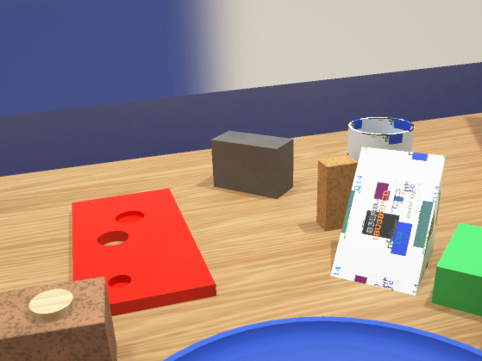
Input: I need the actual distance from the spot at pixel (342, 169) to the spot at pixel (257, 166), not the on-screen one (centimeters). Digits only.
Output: 12
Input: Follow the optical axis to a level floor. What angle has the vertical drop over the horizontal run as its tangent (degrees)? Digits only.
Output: 22
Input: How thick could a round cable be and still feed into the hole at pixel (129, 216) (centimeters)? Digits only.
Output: 3
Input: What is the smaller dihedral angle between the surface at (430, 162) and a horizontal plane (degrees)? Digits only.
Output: 51
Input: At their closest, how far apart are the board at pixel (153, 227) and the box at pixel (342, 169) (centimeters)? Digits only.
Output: 12
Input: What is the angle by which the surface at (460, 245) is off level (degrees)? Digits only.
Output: 0
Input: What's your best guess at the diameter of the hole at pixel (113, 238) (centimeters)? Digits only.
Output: 3
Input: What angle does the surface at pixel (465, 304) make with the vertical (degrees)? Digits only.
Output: 0
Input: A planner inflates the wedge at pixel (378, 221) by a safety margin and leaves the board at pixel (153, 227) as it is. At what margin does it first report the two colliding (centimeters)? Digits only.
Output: 10
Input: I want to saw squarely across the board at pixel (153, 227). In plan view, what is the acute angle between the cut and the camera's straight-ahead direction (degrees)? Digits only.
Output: 73
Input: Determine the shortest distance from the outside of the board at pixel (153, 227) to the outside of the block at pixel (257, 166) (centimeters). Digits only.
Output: 6
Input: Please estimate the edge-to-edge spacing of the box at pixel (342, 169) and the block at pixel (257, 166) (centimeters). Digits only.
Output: 7
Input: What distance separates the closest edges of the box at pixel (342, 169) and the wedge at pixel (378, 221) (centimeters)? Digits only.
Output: 2
